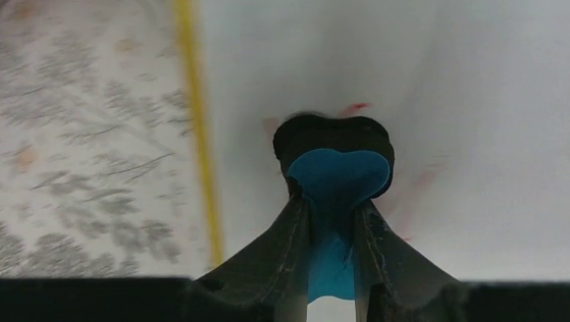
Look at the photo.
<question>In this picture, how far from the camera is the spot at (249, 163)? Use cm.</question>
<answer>About 15.9 centimetres.</answer>
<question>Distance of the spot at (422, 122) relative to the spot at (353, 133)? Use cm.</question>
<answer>2.3 centimetres</answer>
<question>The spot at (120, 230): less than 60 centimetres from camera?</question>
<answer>yes</answer>
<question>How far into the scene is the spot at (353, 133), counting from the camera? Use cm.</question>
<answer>The depth is 13.3 centimetres.</answer>
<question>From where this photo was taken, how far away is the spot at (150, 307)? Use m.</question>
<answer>The depth is 0.034 metres.</answer>
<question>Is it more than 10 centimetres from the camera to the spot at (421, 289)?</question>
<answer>no</answer>
